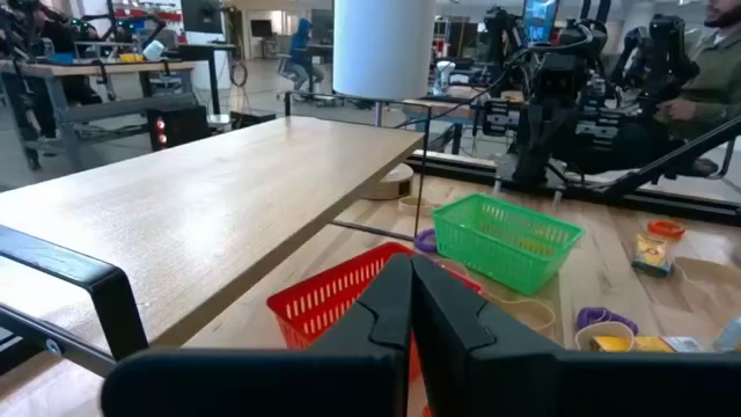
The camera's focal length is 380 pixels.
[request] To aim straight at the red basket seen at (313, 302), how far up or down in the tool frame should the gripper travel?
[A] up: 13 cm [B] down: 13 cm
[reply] B
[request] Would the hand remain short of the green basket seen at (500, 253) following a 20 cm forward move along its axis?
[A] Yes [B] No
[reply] A
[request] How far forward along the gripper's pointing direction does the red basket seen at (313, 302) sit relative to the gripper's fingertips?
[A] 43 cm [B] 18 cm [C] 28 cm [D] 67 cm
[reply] B
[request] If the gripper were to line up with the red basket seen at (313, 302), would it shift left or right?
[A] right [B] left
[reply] B
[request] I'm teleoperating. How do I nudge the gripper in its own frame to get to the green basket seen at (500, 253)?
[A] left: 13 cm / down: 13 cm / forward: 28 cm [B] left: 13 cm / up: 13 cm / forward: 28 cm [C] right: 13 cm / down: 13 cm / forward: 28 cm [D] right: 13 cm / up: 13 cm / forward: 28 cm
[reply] C
